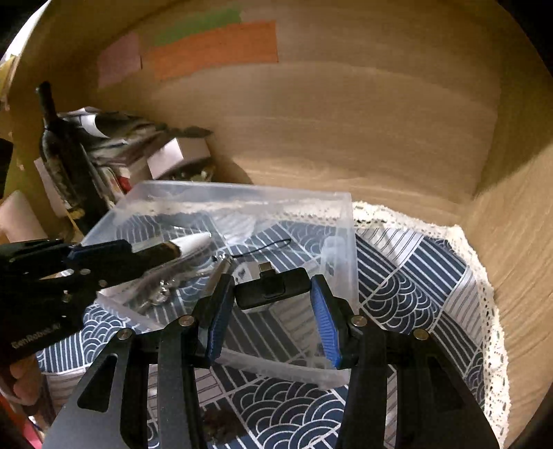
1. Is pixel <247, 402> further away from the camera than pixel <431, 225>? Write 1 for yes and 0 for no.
0
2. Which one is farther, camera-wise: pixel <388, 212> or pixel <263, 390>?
pixel <388, 212>
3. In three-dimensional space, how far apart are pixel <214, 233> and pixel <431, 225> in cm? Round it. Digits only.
31
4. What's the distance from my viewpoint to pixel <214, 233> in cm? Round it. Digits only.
27
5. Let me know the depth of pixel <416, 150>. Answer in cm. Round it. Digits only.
22
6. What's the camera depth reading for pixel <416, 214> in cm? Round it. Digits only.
28
